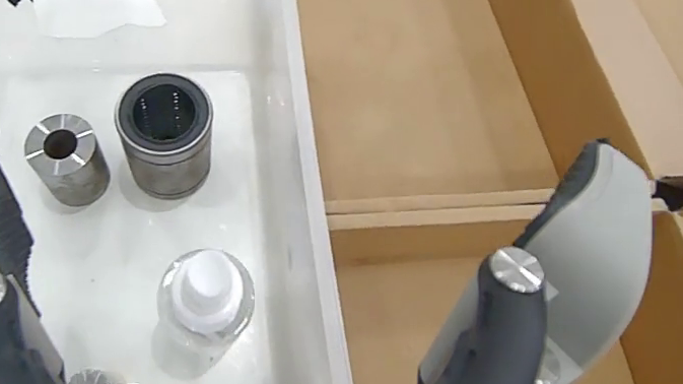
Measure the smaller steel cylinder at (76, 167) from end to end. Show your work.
Physical size ≈ 5.9 cm
Edges: (41, 120), (98, 198)
Size in the image = √((98 - 41)² + (198 - 120)²) = 97 px
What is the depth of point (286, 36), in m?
0.263
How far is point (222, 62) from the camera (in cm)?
35.4
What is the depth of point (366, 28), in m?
0.393
